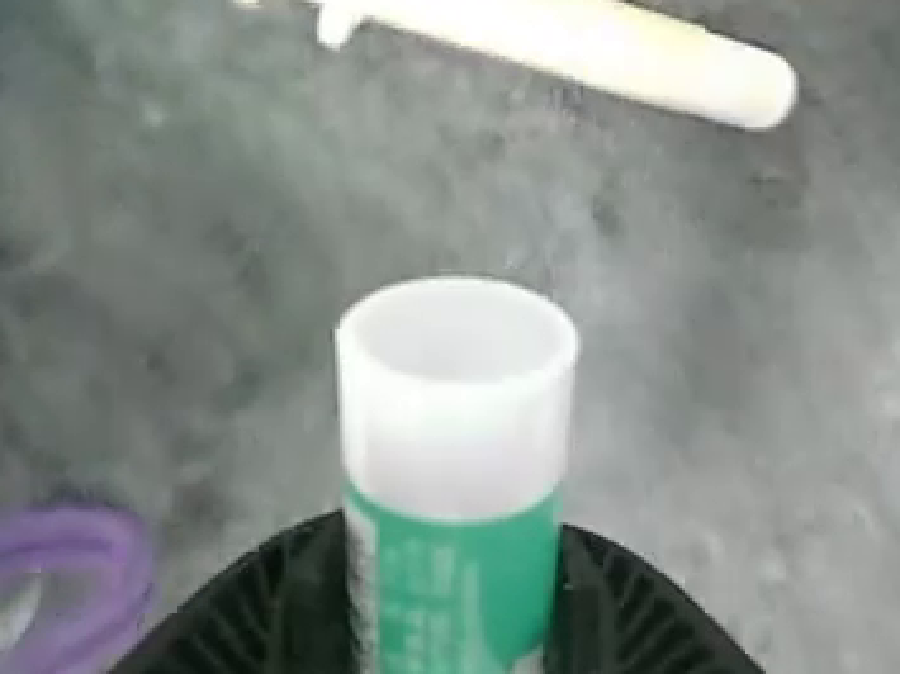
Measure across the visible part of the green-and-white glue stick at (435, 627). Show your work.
True size ≈ 2.0 cm
Opposite edges: (353, 627), (546, 627)
Apparent size = 546 − 353 = 193 px
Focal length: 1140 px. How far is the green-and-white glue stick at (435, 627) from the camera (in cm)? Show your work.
Depth = focal length × true size ÷ apparent size = 1140 × 2.0 ÷ 193 = 11.8 cm
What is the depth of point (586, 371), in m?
0.194
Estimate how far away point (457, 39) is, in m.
0.165
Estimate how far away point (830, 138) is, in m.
0.178
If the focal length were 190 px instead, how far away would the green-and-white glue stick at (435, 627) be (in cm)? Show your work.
Depth = focal length × true size ÷ apparent size = 190 × 2.0 ÷ 193 = 2.0 cm
